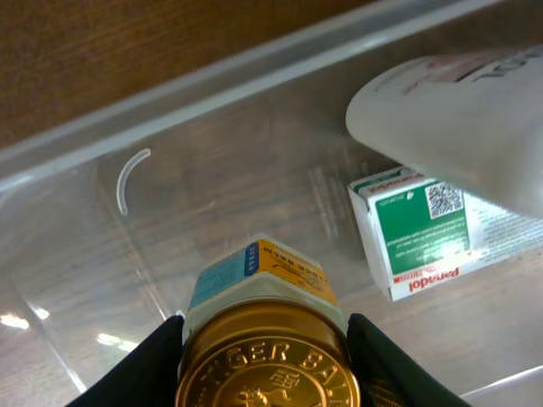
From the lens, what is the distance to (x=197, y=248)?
0.171 m

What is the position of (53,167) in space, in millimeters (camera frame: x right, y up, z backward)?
(-92, 15, -153)

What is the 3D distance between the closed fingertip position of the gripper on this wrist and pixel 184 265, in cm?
8.8

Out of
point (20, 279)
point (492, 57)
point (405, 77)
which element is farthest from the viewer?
point (20, 279)

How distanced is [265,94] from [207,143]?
0.104 feet

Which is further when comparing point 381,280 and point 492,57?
point 381,280

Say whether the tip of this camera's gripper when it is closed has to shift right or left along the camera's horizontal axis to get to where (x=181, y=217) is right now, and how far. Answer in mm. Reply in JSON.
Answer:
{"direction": "left", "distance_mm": 39}

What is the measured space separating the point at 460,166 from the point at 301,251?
105mm

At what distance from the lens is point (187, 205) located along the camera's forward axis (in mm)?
164

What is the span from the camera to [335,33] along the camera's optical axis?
0.149 m

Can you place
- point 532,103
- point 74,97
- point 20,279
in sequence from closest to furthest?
point 532,103, point 74,97, point 20,279

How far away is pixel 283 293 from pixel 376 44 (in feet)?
0.390

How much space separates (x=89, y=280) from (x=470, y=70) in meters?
0.172

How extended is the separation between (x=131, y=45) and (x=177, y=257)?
9.2 cm

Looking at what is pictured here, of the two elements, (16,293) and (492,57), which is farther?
(16,293)

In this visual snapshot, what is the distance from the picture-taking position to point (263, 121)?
0.157m

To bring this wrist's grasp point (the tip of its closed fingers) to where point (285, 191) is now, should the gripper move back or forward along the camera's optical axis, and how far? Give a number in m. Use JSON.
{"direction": "forward", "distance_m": 0.073}

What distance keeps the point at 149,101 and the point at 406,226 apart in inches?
4.53

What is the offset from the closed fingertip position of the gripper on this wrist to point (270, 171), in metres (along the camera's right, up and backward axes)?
(0.001, 0.048, -0.069)

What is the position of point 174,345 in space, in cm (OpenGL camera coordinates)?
(-2.2, -3.2, -8.2)

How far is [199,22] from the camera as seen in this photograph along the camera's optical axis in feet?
0.467

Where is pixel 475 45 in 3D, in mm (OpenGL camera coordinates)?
(88, 68, -157)

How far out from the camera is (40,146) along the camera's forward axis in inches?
5.91

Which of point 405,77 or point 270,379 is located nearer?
point 270,379

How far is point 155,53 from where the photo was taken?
0.473 ft

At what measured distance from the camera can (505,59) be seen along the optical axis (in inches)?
3.57

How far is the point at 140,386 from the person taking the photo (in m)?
0.063
